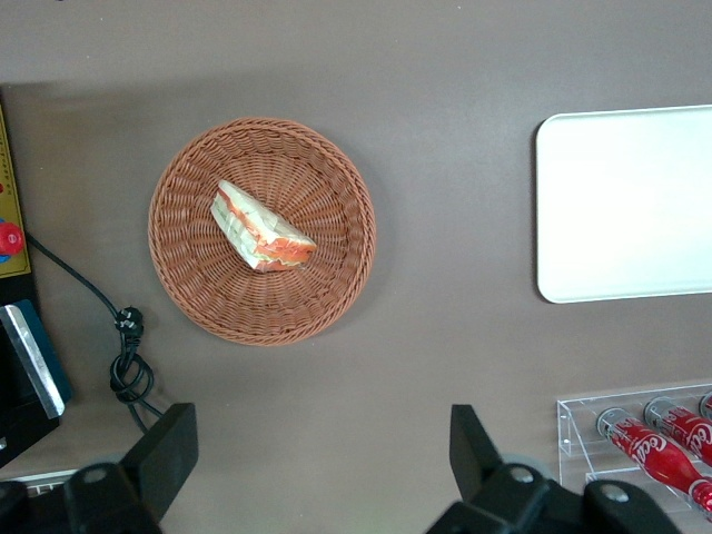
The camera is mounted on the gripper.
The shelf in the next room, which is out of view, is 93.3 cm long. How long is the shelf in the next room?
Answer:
93.3 cm
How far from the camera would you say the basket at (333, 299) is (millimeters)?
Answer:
Roughly 580 millimetres
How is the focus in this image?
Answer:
Mostly sharp and clear
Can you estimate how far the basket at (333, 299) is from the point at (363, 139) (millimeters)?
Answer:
Roughly 223 millimetres
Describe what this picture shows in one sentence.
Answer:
A view from above of a gray surface with a wrapped sandwich in a round woven basket, a white tray, red bottles in a clear container, and part of a device with a black cord, with dark gripper fingers at the bottom edge.
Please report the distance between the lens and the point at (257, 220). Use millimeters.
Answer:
Roughly 497 millimetres
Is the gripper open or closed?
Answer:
Open
